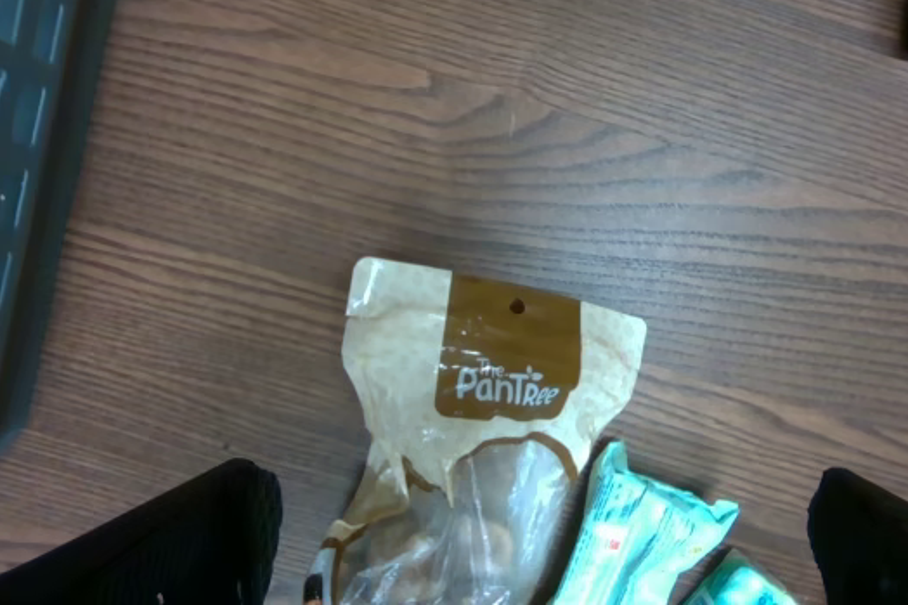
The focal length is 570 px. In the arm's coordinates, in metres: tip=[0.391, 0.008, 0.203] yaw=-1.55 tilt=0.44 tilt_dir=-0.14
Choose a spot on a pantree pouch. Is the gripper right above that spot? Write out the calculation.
Pantree pouch: at (492, 364)
Spot straight below the gripper: (510, 362)
Gap right in the picture: about -0.008 m
Gap up in the picture: about -0.001 m
Picture right, in the arm's axes = (cos(yaw), sin(yaw)) = (cos(-1.55), sin(-1.55)) = (0.021, -1.000)
Picture up, in the arm's axes = (-sin(yaw), cos(yaw)) = (1.000, 0.021)
Move = gap right * picture right + gap up * picture up = -0.008 * (0.021, -1.000) + (-0.001) * (1.000, 0.021) = (-0.001, 0.008) m
Goal = tip + move = (0.391, 0.008) + (-0.001, 0.008) = (0.390, 0.016) m
Length of the move = sqrt((-0.001)^2 + 0.008^2) = 0.008 m
Lined up (within 0.02 m)? 0.008 < 0.02, so yes
